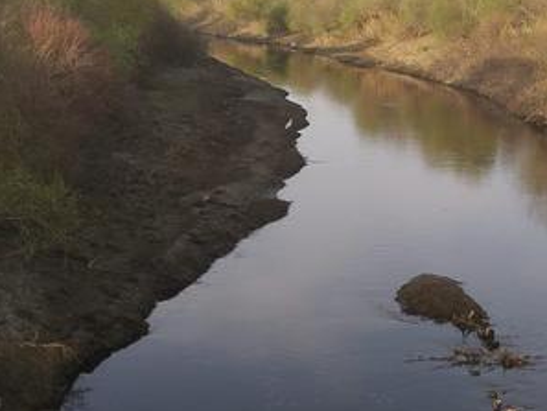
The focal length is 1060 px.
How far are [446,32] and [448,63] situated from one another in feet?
18.8

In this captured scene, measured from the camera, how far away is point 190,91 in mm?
49113

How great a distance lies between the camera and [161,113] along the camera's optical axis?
1623 inches

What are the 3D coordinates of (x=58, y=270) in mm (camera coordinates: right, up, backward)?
(-3978, -1223, -21063)

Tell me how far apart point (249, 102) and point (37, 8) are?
1884cm

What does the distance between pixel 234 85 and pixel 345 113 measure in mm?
6663

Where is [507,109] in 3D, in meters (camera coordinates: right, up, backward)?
(11.75, 4.85, -52.28)

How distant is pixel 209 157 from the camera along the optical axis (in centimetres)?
3582

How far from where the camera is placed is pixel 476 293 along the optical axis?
850 inches

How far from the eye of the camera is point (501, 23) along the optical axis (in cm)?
6583

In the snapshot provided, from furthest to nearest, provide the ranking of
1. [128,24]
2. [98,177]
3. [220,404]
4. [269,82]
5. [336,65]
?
[336,65] → [269,82] → [128,24] → [98,177] → [220,404]

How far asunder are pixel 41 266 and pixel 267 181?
1395 cm

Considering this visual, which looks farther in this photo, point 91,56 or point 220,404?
point 91,56

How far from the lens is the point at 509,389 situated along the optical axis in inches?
648

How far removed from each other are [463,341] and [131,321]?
244 inches

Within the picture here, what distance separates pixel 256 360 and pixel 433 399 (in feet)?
11.4

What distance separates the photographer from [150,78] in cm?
4847

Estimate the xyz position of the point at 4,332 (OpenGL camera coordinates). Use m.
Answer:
(-4.00, -1.94, -17.06)

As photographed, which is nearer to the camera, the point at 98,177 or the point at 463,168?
the point at 98,177

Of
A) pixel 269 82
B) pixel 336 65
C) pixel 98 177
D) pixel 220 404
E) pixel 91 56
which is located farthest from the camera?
pixel 336 65

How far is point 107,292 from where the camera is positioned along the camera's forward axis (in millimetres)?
21300

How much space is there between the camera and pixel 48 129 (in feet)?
85.0

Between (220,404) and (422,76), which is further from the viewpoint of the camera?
(422,76)
